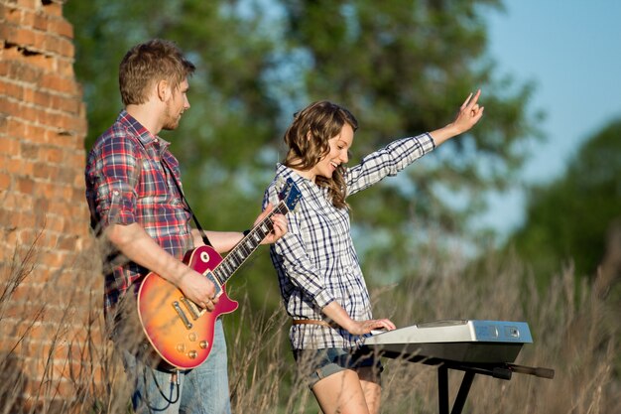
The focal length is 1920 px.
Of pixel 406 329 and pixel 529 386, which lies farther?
pixel 529 386

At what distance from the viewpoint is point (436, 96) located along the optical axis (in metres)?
35.3

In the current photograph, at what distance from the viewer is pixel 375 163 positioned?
867 cm

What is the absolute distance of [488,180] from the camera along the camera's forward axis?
3690 cm

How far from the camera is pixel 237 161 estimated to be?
3201 centimetres

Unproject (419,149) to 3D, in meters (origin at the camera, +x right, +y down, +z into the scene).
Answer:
(0.50, -0.27, 8.89)

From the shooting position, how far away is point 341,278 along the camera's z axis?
303 inches

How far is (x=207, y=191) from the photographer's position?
3034 centimetres

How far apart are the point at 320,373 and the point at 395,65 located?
91.9ft

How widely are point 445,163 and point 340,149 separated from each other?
28.6 metres

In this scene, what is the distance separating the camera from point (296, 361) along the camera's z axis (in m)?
7.80

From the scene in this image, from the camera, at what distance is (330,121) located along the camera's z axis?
25.7 feet

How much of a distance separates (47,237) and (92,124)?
19084mm

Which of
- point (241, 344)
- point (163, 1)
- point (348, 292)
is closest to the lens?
point (348, 292)

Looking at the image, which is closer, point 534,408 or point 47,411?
point 47,411

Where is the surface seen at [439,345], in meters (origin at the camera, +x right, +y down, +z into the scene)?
(0.46, 0.50, 6.90)

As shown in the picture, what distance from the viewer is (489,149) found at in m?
37.1

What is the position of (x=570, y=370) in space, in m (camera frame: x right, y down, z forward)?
(1.52, 0.96, 11.23)

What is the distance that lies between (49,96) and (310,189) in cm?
333

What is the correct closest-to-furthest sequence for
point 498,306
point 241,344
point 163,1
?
1. point 241,344
2. point 498,306
3. point 163,1

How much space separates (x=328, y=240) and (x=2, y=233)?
2.08 metres

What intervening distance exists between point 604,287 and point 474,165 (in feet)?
82.5
